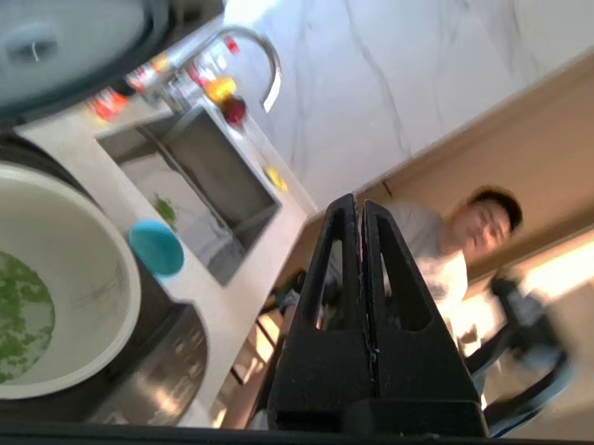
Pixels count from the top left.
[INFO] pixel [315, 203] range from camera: 1.49 metres
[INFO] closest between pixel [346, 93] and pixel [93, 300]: Pixel [93, 300]
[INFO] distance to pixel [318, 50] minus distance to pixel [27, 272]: 0.79 metres
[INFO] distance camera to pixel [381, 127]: 1.35 metres
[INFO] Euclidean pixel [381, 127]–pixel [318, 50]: 0.32 metres
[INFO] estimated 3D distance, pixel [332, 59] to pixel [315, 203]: 0.49 metres
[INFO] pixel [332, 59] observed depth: 1.30 metres
